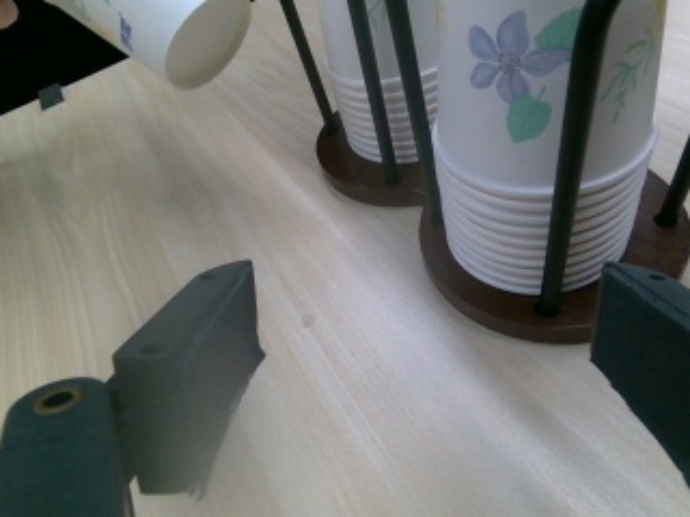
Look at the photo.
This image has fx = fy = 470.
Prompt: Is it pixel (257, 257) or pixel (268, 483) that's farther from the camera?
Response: pixel (257, 257)

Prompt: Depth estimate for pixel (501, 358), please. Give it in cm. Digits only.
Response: 17.0

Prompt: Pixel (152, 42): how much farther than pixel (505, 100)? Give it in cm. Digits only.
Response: 7.6

